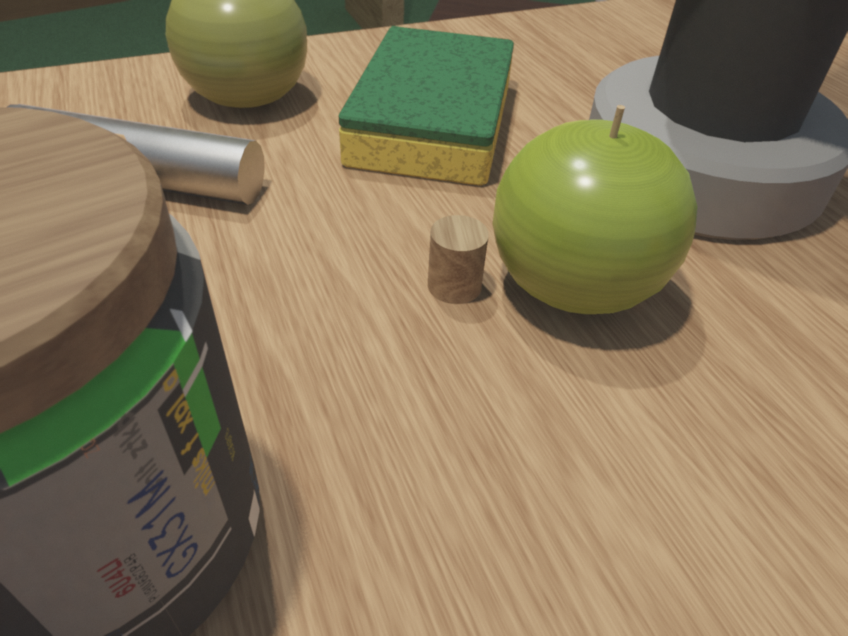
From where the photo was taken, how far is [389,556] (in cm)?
17.4

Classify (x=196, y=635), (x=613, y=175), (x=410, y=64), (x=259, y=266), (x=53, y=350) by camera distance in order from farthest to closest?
(x=410, y=64)
(x=259, y=266)
(x=613, y=175)
(x=196, y=635)
(x=53, y=350)

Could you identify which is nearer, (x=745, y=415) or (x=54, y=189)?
(x=54, y=189)

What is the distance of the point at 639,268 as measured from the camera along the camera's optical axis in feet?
0.67

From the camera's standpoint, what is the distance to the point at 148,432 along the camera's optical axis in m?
0.11

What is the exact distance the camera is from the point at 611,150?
204 millimetres

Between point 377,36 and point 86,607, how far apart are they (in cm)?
37.6

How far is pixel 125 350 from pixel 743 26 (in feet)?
0.79

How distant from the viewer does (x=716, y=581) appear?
0.567 ft

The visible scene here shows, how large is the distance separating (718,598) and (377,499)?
0.306 ft

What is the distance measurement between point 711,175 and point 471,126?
10.0 cm

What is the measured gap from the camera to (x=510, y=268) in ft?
0.74

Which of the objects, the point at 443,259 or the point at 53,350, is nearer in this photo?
the point at 53,350

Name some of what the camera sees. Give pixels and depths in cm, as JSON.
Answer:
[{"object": "sponge", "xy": [428, 106], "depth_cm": 29.7}]

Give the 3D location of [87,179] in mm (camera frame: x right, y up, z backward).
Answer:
(-58, 24, -113)

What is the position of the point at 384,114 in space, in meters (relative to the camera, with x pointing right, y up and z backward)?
(-0.017, 0.090, -0.290)

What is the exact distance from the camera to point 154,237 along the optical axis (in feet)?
0.35

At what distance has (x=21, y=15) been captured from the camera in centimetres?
262.0
